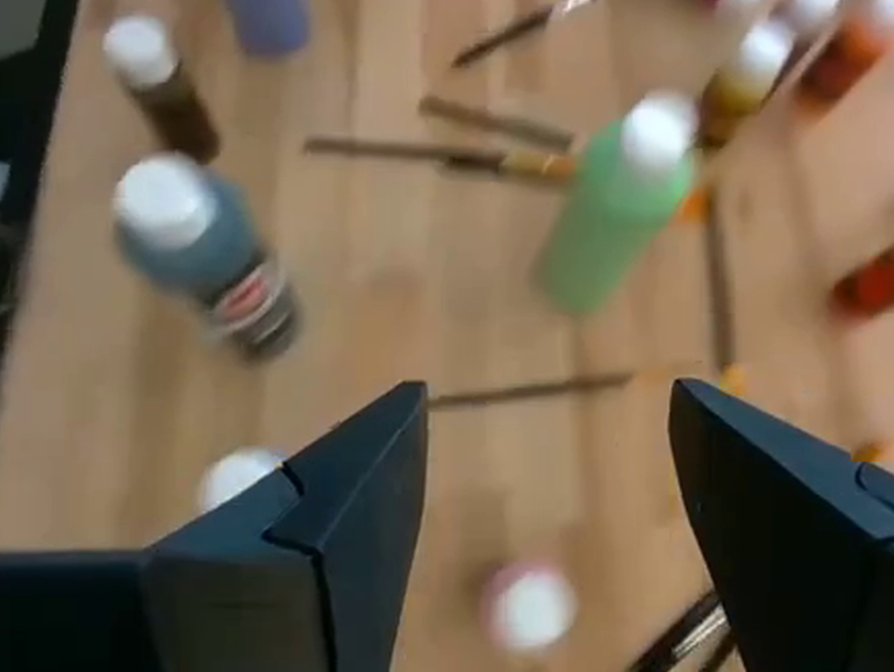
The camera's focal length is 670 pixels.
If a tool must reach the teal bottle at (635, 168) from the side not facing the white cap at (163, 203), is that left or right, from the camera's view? right
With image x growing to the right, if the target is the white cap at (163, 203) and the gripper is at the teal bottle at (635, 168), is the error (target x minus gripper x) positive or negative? negative
